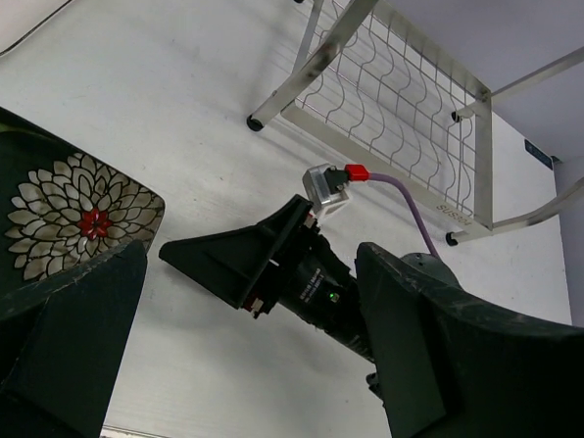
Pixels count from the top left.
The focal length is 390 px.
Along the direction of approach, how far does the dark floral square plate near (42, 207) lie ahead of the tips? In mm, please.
133 millimetres
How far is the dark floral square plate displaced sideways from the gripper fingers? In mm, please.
193 millimetres to the left
